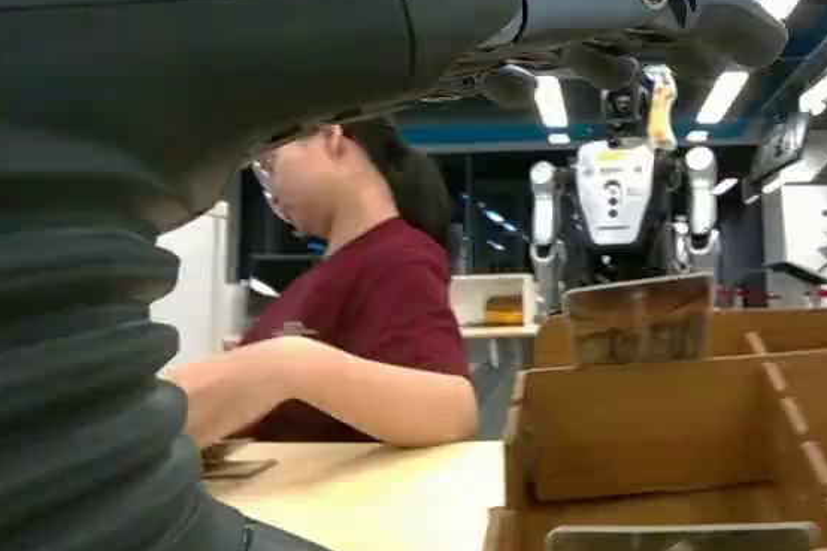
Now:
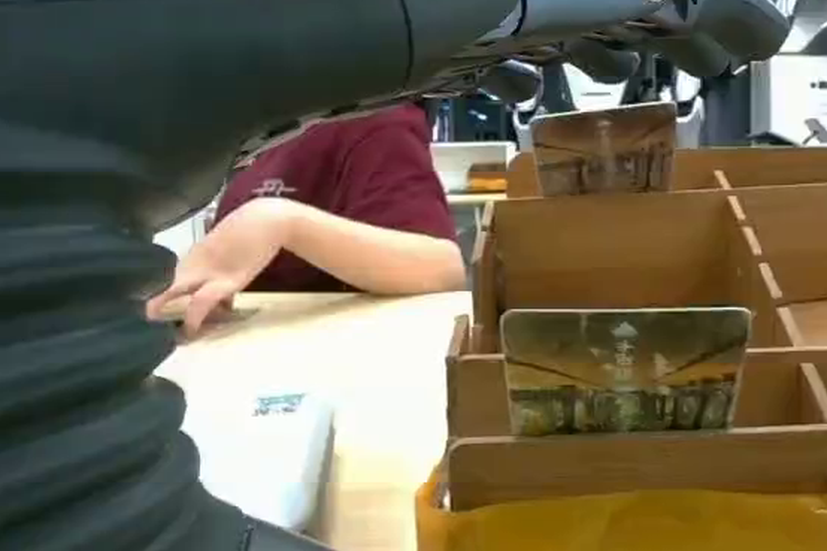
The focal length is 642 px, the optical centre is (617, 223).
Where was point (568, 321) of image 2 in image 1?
[618, 539]
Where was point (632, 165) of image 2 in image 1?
[666, 334]
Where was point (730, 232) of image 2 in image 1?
[769, 402]
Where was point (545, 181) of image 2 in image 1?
[579, 351]
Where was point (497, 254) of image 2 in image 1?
[529, 428]
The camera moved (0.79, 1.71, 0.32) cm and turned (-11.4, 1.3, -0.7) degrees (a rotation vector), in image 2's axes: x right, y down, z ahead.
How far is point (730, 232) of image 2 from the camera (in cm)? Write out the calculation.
Same point in image 1: (769, 402)
Lens distortion: small
Corrected for the turn = (769, 402) rotated by (11.4, -1.3, 0.7) degrees = (747, 271)
Disparity in y = 271 - 232 = 39 px
Pixels from centre = 271 - 223 = 48 px
Depth = (focal length * move down - pixels from centre * move ahead) / disparity = (642 * 1.71 - 48 * 0.32) / 39 = (1097.82 - 15.36) / 39 = 1082.46 / 39 = 27.8 cm
